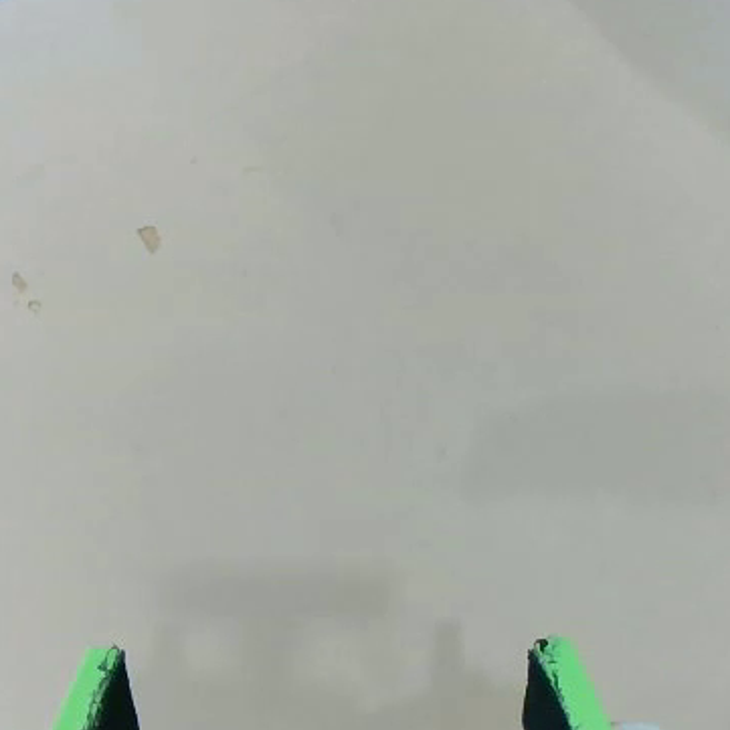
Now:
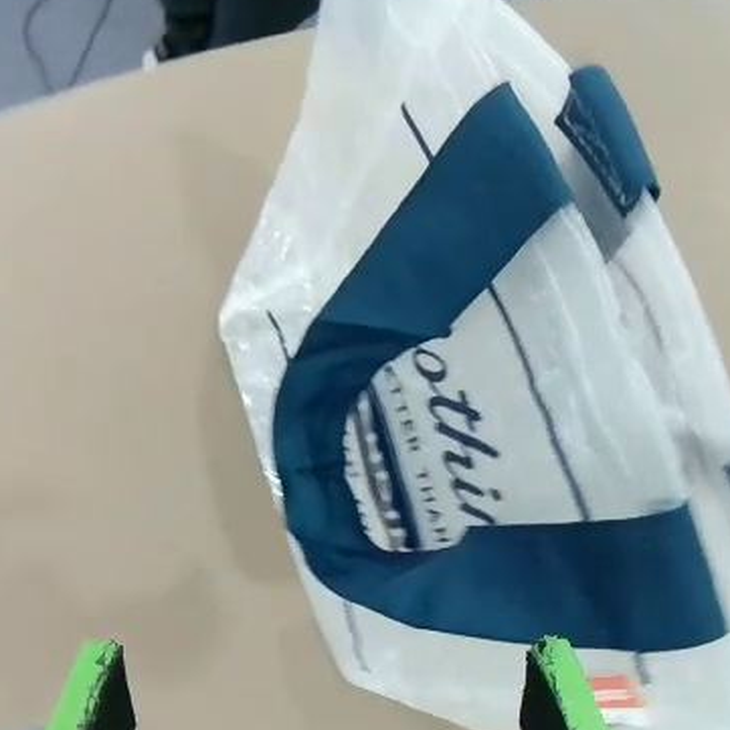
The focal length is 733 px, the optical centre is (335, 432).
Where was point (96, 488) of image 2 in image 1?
[347, 274]
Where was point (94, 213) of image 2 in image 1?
out of view
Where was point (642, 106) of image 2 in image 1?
out of view
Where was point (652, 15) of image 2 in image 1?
out of view
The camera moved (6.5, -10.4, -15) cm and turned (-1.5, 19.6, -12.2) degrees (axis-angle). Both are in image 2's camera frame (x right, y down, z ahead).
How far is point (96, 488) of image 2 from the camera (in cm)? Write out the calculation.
Same point in image 1: (347, 274)
Lens distortion: too large to triangulate
Estimated depth ≈ 40.2 cm
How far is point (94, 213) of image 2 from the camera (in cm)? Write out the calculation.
Same point in image 1: out of view, so can't triangulate
Estimated depth ≈ 41.8 cm
